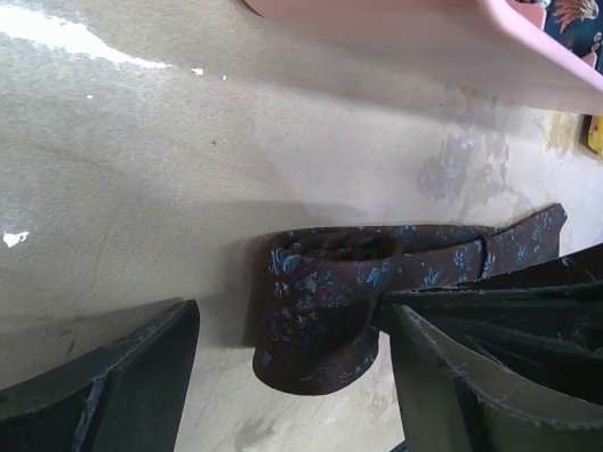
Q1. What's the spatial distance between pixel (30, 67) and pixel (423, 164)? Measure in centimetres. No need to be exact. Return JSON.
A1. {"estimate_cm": 19}

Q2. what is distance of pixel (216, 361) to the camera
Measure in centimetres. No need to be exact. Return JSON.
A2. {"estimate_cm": 17}

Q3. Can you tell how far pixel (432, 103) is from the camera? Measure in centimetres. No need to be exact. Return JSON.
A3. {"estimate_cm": 23}

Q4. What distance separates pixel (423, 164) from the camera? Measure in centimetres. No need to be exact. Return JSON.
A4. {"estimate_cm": 24}

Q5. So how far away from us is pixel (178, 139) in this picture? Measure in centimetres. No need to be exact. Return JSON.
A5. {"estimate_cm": 14}

